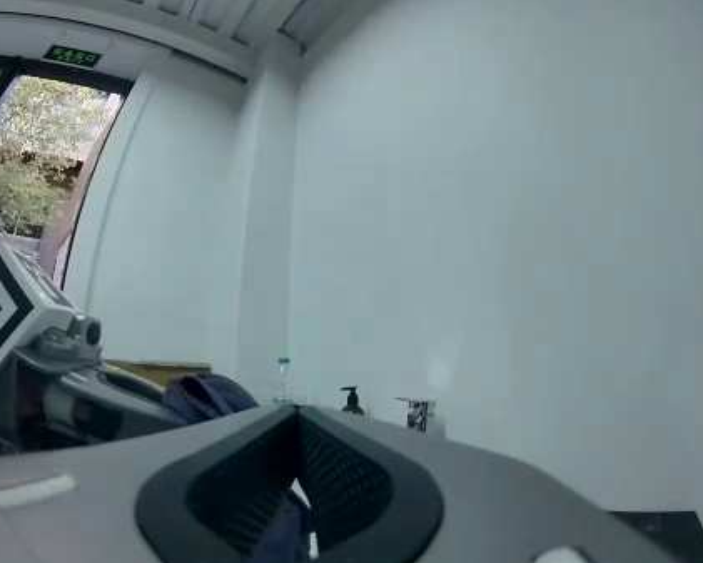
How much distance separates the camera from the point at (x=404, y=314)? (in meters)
0.594 m
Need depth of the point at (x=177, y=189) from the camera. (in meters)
0.925 m
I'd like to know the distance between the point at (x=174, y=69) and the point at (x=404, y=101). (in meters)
1.343 m
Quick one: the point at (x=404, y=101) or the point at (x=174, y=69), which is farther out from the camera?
The point at (x=174, y=69)
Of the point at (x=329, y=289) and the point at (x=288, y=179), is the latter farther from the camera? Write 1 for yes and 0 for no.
1
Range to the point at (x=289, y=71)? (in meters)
1.145 m
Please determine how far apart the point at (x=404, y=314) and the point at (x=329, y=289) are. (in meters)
0.268 m
